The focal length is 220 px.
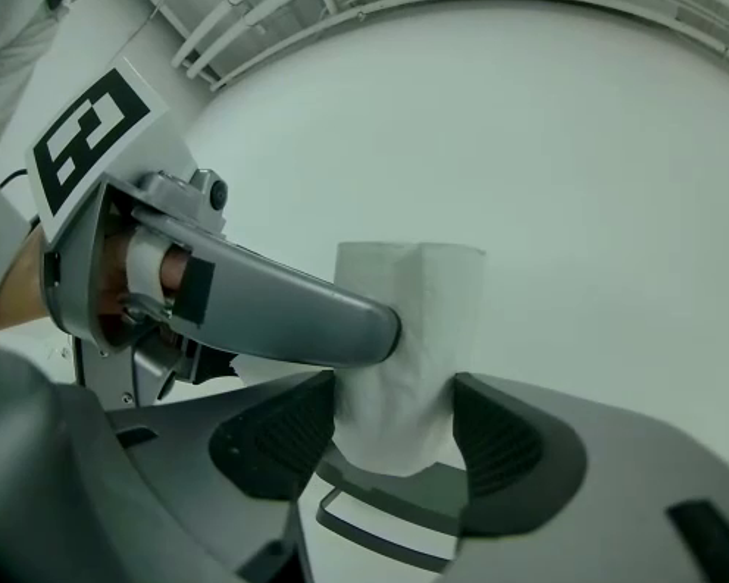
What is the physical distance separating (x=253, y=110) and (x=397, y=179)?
0.88 metres

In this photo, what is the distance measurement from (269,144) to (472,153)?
0.57m

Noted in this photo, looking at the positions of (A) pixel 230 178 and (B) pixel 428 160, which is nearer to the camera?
(B) pixel 428 160

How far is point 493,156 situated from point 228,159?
841 mm

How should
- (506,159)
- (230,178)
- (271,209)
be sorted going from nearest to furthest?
(506,159) < (271,209) < (230,178)

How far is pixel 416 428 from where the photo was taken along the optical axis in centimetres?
10.6

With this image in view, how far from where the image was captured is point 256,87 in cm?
84.9

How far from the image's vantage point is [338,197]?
0.38 metres

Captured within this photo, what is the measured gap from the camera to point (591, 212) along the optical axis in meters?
0.20

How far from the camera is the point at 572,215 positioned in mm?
211

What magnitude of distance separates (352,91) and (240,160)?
415 mm

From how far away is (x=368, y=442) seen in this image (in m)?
0.11

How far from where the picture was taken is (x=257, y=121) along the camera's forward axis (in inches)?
25.85

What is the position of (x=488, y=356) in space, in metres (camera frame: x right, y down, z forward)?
(0.142, 0.079, 0.233)

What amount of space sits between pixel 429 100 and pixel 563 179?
31.3cm

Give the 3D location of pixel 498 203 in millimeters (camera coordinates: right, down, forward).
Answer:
(186, -120, 259)

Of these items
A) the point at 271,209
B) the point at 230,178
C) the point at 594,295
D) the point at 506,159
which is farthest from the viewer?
the point at 230,178

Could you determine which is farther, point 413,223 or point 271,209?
point 271,209

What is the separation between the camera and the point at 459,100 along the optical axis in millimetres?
319

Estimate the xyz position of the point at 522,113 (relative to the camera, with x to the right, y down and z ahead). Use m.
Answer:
(0.276, -0.312, 0.260)

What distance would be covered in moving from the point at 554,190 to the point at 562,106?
0.706ft

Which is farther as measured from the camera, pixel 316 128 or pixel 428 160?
pixel 316 128

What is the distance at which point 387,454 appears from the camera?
0.11 m
